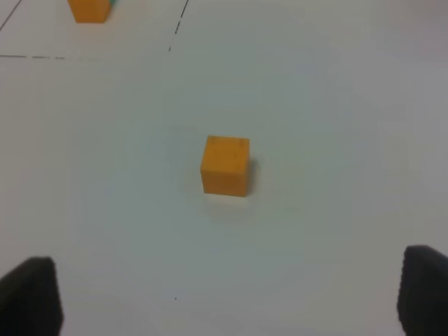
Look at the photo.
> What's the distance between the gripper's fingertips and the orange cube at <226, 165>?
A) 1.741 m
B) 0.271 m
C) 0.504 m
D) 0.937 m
B) 0.271 m
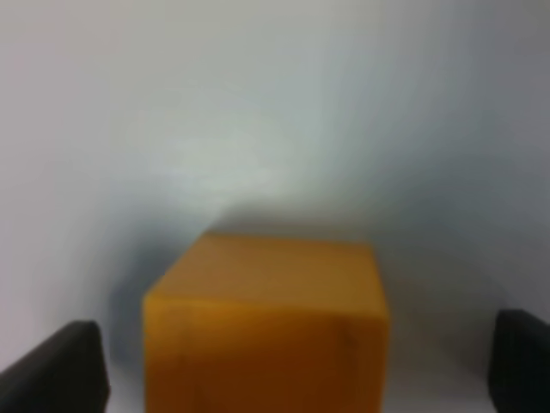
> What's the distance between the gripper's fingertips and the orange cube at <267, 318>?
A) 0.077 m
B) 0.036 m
B) 0.036 m
